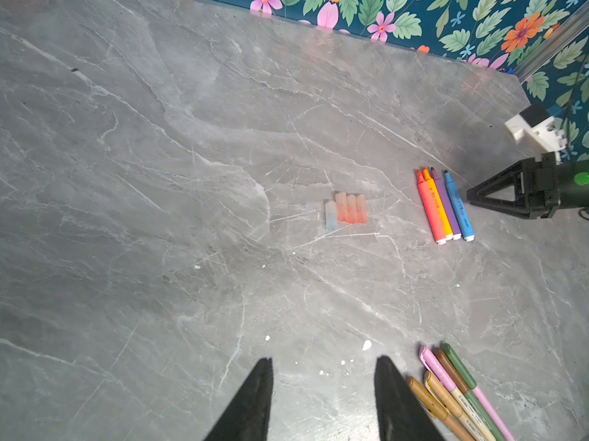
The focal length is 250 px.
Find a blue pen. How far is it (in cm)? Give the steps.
Position in the image: (454, 196)
Edges: (445, 170), (470, 240)
Size in pixels = √((470 − 445)² + (240 − 170)²) = 74 px
Real size ≈ 12.2 cm
Depth = focal length × real size ÷ size in pixels = 250 × 12.2 ÷ 74 = 41.2 cm
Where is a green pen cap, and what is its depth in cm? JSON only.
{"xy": [447, 348], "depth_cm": 32.9}
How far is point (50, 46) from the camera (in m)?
0.30
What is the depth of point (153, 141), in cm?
30.2
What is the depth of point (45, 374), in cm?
20.9
